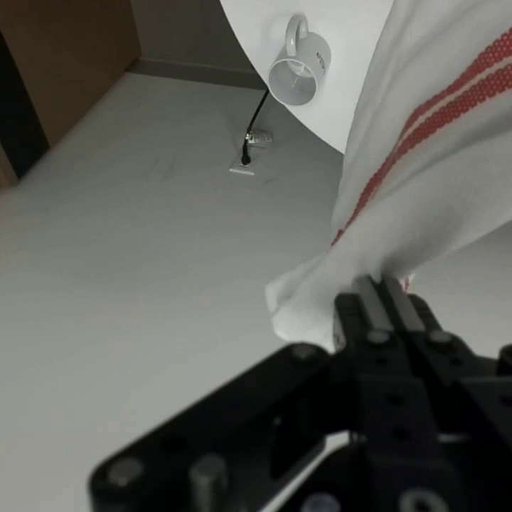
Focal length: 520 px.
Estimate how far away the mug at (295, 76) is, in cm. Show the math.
Physical size ~ 12.0 cm
Endpoints: (284, 104), (314, 32)
Size in the image = sqrt((314 - 284)**2 + (104 - 32)**2) = 78 px
Distance from the camera = focal length * physical size / size in the image = 520 * 12.0 / 78 = 80.0 cm
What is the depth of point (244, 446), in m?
0.098
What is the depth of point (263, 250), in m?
1.216
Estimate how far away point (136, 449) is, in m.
0.091
